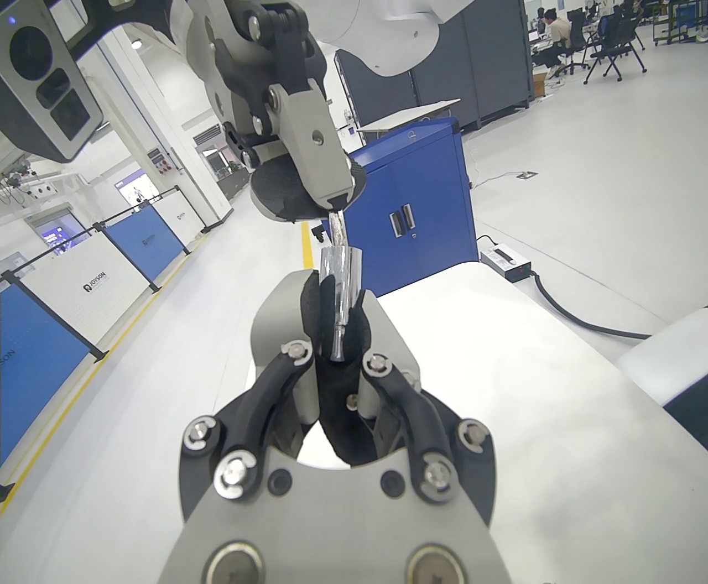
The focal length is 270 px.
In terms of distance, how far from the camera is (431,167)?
1030mm

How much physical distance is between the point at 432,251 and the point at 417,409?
4.120 ft

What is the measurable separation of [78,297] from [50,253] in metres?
0.685

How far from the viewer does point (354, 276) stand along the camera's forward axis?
0.115 m

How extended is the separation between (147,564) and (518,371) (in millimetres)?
1505

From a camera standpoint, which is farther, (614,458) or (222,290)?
(222,290)

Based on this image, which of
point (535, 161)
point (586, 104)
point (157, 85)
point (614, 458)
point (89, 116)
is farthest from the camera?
point (157, 85)

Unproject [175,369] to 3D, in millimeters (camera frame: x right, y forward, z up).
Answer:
(-1262, 1996, -558)

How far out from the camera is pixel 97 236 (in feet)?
10.785

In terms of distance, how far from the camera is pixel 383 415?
0.082 metres

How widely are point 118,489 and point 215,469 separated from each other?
1921 millimetres

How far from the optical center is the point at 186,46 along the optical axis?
130mm

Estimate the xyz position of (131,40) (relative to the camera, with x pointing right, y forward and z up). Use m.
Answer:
(-3.922, 4.432, 4.846)

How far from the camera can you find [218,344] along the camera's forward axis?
2021mm

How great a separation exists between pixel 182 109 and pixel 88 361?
573.7 centimetres

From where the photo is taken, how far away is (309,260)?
8.366ft

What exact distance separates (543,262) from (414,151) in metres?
0.951

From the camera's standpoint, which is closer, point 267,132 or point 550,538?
point 267,132

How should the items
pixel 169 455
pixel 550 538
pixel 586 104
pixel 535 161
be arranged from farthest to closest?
pixel 586 104 → pixel 535 161 → pixel 169 455 → pixel 550 538

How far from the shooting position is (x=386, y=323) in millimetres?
105

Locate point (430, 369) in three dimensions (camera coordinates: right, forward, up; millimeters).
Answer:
(153, 443, -122)

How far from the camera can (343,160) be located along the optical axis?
11.9cm

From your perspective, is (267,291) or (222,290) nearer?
(267,291)
